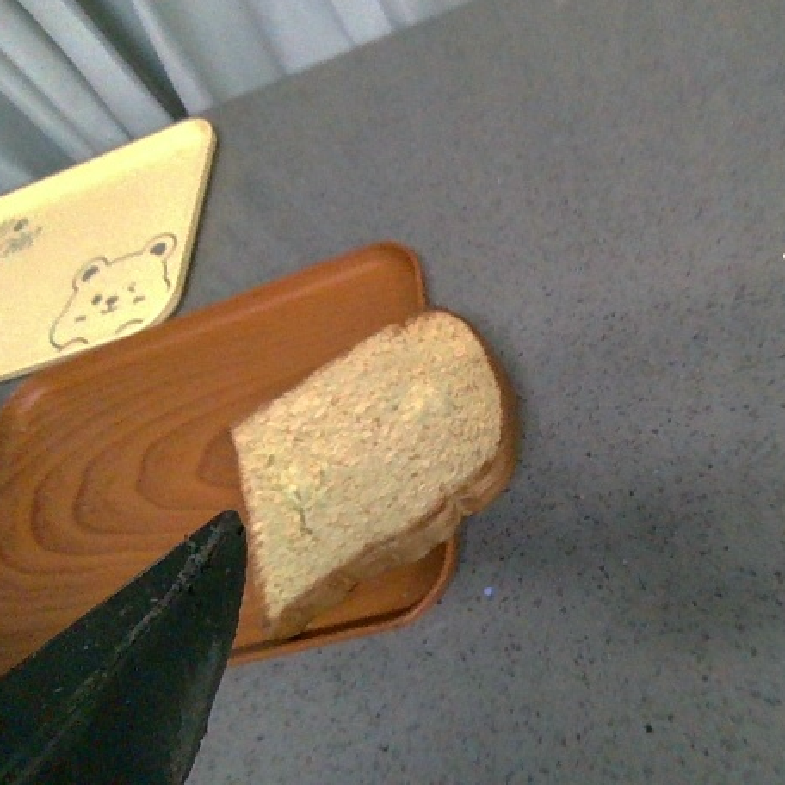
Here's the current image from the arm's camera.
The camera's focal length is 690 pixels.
**Question:** Work out how far left or right the brown tray seen at (112,457) is from the claw. A rough figure will do.
**Answer:** Close to 22 cm left.

**Question:** How far ahead, along the approach direction, is the brown tray seen at (112,457) from the gripper fingers? A rough figure will do.
**Answer:** Approx. 25 cm.

